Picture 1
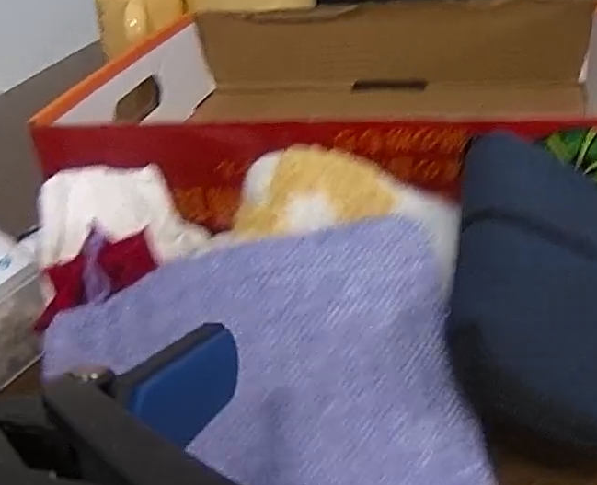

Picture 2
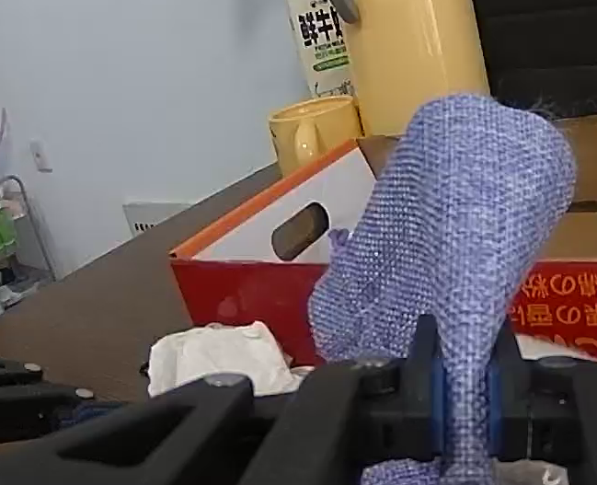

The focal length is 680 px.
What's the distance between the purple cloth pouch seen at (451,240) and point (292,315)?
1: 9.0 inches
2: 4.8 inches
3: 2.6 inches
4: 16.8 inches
1
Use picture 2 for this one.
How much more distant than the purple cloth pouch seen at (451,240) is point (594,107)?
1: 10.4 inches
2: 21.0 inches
2
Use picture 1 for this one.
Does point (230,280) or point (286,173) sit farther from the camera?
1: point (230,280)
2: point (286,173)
2
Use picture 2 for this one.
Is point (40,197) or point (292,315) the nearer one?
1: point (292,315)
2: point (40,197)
1
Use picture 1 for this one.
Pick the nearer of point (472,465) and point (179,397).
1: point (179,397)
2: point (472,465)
1
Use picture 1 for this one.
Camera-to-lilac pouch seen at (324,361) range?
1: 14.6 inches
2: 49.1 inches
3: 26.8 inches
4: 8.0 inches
4
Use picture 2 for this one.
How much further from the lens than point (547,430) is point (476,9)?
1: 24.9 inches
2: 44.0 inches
1
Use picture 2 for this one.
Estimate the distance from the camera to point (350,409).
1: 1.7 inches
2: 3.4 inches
2
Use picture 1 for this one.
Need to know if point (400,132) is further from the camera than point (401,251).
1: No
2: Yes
2
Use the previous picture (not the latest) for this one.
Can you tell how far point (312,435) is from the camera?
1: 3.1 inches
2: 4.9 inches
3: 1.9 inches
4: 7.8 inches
4
